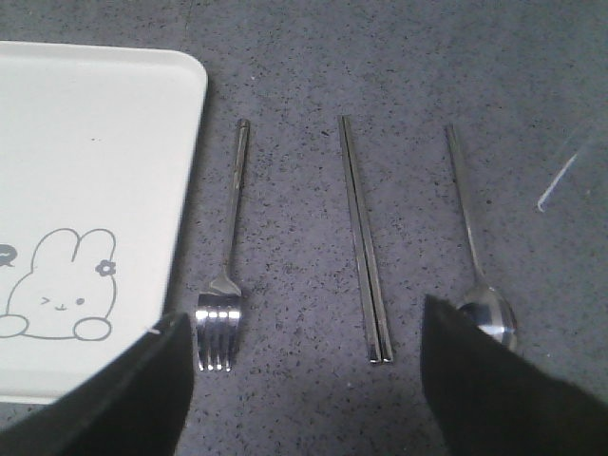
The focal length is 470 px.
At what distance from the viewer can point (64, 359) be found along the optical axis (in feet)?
0.837

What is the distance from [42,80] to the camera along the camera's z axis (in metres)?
0.367

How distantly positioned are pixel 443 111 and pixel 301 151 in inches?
4.70

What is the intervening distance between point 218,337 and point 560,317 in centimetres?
20.1

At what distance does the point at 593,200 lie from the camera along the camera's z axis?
12.86 inches

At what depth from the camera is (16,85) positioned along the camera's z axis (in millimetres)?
363

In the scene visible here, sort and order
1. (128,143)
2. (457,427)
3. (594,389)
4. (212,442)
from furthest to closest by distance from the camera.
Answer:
(128,143) → (594,389) → (212,442) → (457,427)

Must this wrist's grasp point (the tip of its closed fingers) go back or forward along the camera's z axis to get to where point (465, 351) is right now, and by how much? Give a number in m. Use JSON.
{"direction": "back", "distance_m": 0.025}

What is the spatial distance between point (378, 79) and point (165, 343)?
0.335 meters

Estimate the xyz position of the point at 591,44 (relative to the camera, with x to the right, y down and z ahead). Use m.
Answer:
(0.259, -0.154, 0.421)

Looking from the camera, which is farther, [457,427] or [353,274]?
[353,274]

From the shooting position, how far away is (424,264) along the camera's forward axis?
0.970 feet

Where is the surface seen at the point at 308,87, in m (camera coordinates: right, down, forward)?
(0.006, -0.104, 0.378)

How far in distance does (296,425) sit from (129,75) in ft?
0.949

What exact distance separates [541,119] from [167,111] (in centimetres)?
28.8

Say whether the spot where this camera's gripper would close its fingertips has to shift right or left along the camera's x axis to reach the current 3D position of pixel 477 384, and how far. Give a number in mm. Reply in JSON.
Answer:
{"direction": "right", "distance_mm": 29}

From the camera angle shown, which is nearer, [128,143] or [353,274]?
[353,274]

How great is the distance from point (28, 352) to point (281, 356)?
138 millimetres

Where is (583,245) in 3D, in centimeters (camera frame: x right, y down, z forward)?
(18.4, 1.9, 30.7)

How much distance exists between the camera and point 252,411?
0.246 meters

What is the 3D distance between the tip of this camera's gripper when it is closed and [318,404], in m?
0.149

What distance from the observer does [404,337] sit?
0.886ft

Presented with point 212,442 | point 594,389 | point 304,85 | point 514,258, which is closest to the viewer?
point 212,442

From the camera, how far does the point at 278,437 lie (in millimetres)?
240

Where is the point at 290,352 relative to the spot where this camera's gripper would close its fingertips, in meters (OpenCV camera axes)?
(-0.009, 0.044, 0.147)

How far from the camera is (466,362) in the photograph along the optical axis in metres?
0.091

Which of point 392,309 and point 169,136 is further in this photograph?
point 169,136
